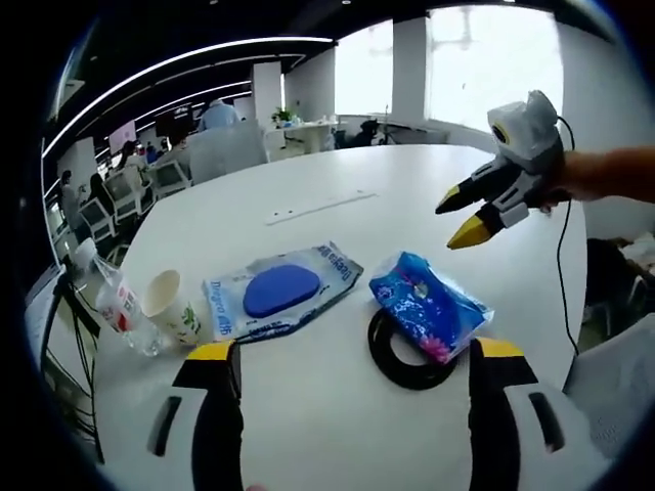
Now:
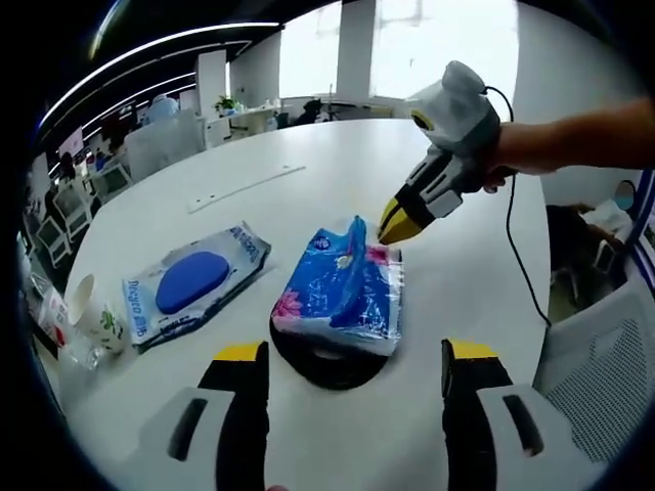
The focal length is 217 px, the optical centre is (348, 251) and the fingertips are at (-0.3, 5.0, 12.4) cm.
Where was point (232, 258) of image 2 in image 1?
[323, 274]
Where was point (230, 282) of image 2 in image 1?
[324, 296]
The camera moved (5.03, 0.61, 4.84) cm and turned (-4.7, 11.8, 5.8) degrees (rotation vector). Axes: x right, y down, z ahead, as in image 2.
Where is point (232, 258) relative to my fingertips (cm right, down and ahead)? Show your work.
Same point in image 1: (323, 274)
Lens distortion: too large to triangulate
Estimated depth ≈ 24.6 cm
Right of the camera ≈ -14.5 cm
Down from the camera ≈ 0.8 cm
From the fingertips = (right, down, depth) - fingertips = (-14.5, 0.8, 24.6) - (-0.3, 5.0, 12.4) = (-14.2, -4.2, 12.2) cm
Would the fingertips close on that exact spot? no
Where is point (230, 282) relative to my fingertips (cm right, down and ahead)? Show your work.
Same point in image 1: (324, 296)
Lens distortion: too large to triangulate
Estimated depth ≈ 21.6 cm
Right of the camera ≈ -13.1 cm
Down from the camera ≈ 3.5 cm
From the fingertips = (right, down, depth) - fingertips = (-13.1, 3.5, 21.6) - (-0.3, 5.0, 12.4) = (-12.8, -1.5, 9.2) cm
Would the fingertips close on that exact spot? no
